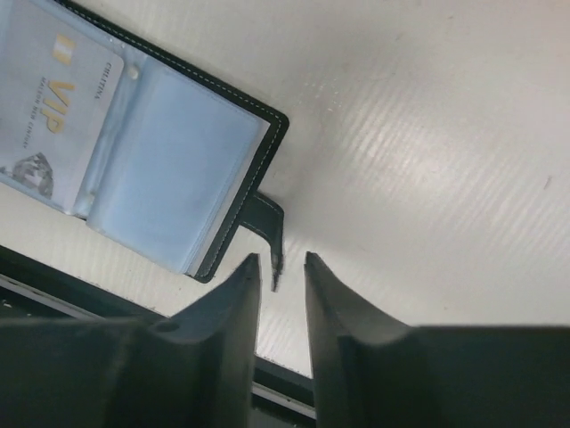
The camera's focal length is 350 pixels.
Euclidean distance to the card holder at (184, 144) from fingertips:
74 mm.
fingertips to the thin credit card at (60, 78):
136 mm.
